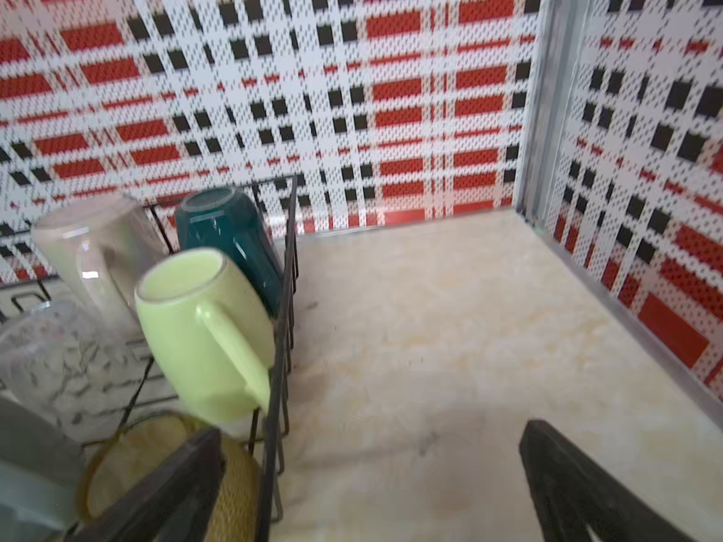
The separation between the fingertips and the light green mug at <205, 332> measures 0.146 meters.
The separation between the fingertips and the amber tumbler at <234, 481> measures 0.113 meters.
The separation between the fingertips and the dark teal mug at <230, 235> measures 0.227 meters.
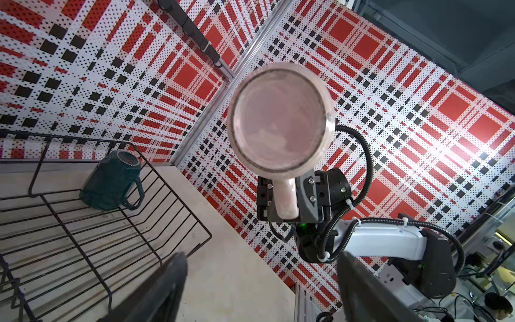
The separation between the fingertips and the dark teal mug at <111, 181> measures 0.431 meters.
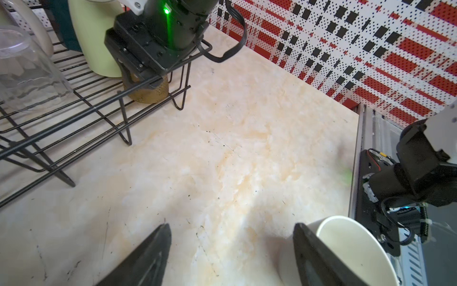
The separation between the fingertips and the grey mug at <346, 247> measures 0.172 meters.
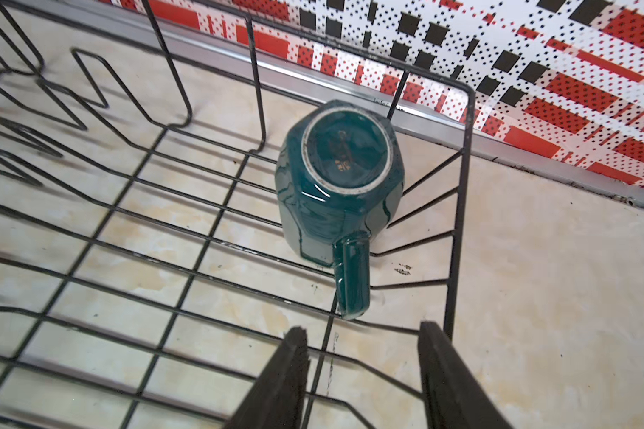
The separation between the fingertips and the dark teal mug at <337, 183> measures 0.067 meters.
